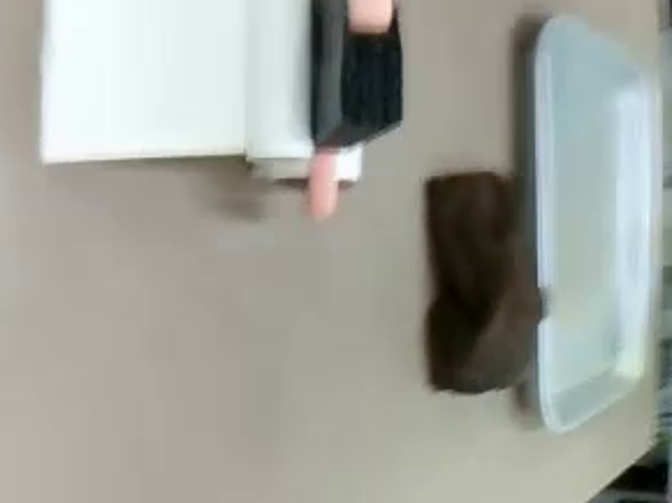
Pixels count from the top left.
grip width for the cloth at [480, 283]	2.8 in
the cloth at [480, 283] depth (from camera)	22.8 in
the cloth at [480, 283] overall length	6.2 in
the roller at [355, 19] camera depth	10.4 in
